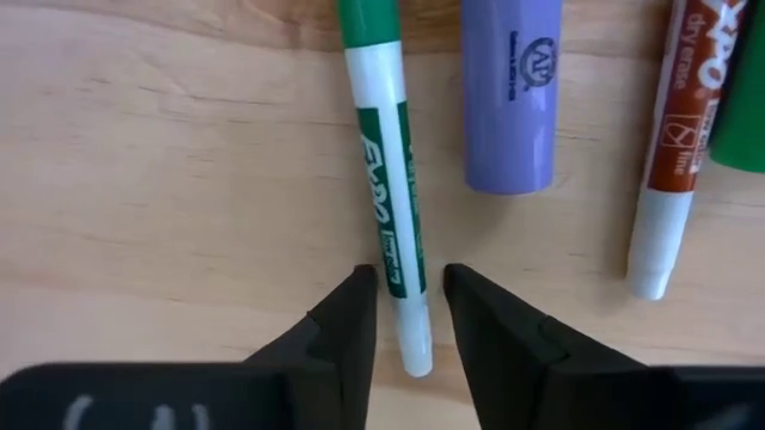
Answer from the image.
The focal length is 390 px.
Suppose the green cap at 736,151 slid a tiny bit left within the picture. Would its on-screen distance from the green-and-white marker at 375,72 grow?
no
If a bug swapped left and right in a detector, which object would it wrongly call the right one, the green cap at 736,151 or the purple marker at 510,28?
the purple marker
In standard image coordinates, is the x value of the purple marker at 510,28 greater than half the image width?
yes
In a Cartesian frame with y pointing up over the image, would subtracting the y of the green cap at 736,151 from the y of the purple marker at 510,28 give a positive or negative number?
positive
